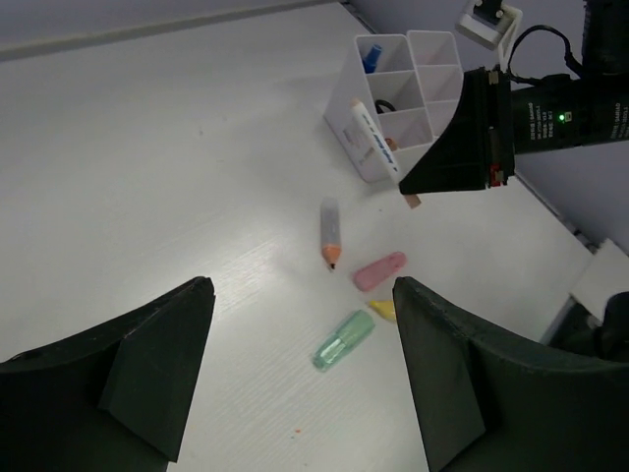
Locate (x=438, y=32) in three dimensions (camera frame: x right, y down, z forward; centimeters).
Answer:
(18.6, -31.9, 58.2)

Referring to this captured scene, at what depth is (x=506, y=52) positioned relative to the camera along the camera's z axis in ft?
1.015

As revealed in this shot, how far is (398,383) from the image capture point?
432 mm

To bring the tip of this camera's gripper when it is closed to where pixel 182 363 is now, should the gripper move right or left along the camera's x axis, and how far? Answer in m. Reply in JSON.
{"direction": "left", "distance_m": 0.035}

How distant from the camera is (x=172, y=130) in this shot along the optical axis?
49.9 cm

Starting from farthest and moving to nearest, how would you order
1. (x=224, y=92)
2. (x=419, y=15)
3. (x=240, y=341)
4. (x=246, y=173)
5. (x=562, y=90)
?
(x=419, y=15) > (x=224, y=92) > (x=246, y=173) > (x=240, y=341) > (x=562, y=90)

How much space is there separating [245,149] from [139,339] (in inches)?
18.15

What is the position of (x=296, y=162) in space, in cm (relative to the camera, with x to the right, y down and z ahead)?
(-2.9, -11.1, 54.1)

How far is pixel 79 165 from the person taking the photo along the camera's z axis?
0.433 metres

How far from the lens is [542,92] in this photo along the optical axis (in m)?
0.303

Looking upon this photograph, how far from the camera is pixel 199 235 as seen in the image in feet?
1.445

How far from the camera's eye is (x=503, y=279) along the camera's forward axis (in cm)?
56.4

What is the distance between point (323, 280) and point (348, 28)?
55.3 centimetres

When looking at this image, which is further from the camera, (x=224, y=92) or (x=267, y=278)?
(x=224, y=92)

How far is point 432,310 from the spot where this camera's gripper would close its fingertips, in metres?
0.058

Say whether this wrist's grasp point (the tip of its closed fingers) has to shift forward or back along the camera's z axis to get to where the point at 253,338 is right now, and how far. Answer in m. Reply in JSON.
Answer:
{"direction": "forward", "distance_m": 0.254}

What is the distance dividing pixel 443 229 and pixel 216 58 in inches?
17.12

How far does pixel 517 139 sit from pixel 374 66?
0.282 m

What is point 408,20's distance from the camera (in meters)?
0.772

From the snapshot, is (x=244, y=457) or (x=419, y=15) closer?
(x=244, y=457)

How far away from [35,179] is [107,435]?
1.433 feet

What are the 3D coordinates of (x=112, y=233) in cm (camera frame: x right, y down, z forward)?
(-21.9, -0.9, 40.9)

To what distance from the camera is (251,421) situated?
14.38 inches

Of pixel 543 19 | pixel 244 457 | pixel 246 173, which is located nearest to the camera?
pixel 244 457

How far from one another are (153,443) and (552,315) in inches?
24.01

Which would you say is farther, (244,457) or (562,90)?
(244,457)

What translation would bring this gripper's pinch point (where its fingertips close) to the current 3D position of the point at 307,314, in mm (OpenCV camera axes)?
(-6, 66, 288)
